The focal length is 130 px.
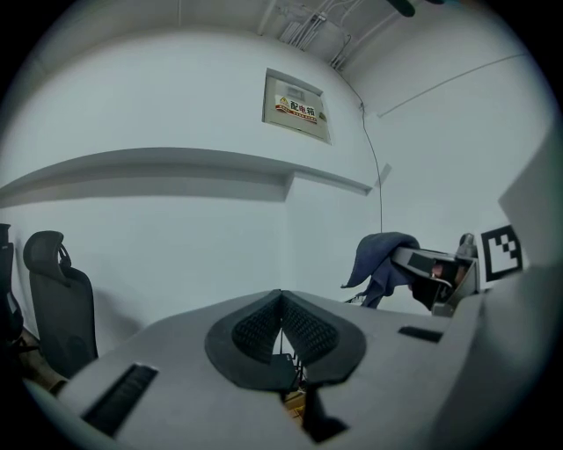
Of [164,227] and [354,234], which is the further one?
[354,234]

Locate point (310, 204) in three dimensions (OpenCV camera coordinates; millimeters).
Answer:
(160, -110, 716)

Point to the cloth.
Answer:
[381, 257]

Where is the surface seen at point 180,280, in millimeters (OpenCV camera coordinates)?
(-480, 270, 515)

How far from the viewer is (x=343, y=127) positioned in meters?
0.851

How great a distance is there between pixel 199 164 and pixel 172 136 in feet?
0.599

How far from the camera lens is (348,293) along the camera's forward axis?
84.0 centimetres

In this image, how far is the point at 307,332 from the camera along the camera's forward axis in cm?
7.2

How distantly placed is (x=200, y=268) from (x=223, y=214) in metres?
0.283

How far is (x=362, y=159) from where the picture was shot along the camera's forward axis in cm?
89.6

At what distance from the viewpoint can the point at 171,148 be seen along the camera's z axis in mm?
398

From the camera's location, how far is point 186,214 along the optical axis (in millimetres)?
545

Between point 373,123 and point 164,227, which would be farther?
point 373,123

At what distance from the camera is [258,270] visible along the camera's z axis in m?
0.678

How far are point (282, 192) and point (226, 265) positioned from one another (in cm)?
50.4

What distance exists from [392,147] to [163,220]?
5.442 feet

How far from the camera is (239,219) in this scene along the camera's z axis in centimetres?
65.2

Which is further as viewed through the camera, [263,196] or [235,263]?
[263,196]
